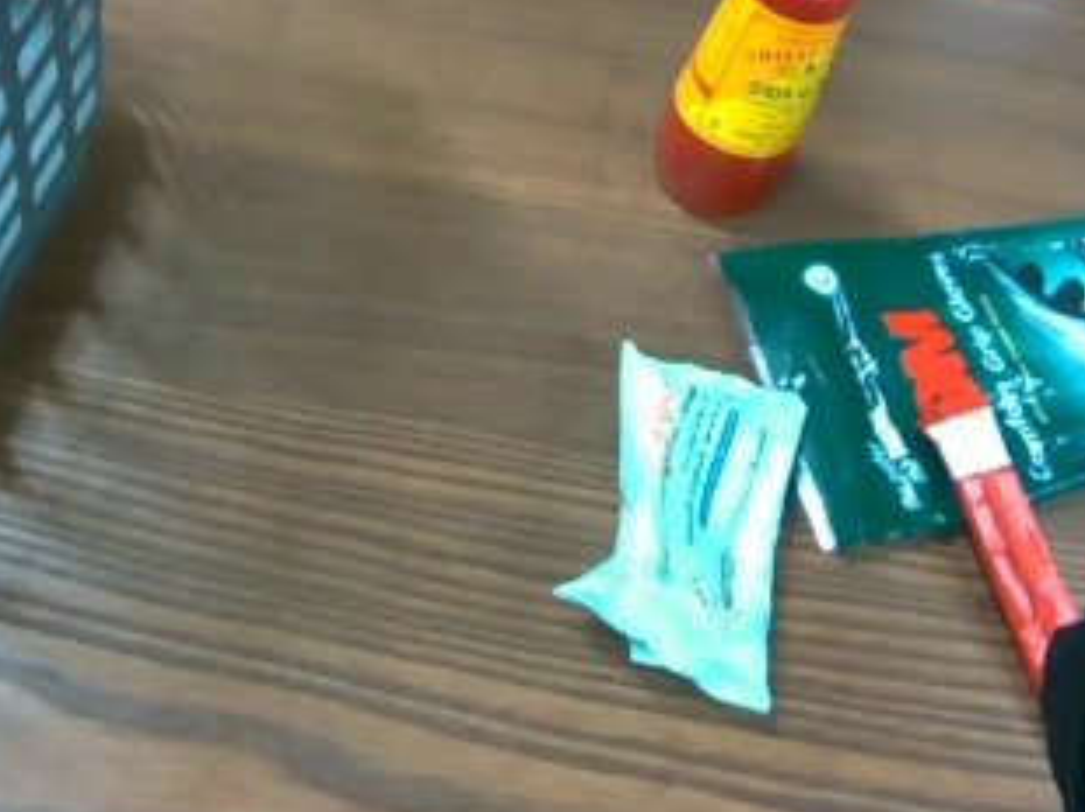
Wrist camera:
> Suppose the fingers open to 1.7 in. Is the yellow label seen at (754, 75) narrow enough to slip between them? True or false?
False
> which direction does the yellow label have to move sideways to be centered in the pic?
Left
